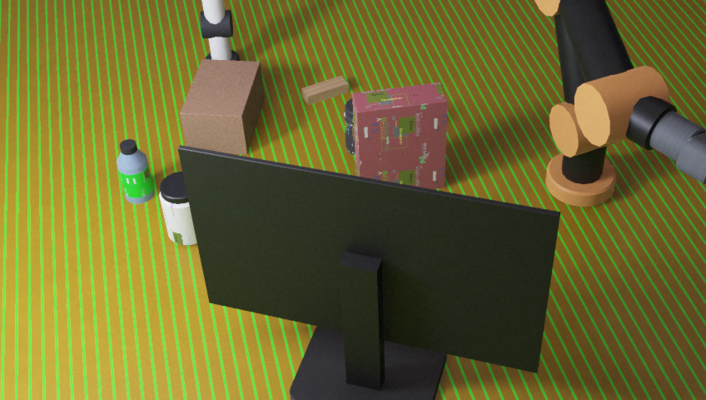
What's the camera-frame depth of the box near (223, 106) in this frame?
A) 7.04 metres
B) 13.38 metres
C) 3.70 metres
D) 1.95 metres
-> D) 1.95 metres
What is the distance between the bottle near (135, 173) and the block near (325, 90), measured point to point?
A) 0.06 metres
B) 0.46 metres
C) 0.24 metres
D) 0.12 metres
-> B) 0.46 metres
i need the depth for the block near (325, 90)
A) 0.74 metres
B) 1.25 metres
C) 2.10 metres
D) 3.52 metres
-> C) 2.10 metres
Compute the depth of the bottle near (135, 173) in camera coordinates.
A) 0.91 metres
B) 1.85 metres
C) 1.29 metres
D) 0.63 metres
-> B) 1.85 metres
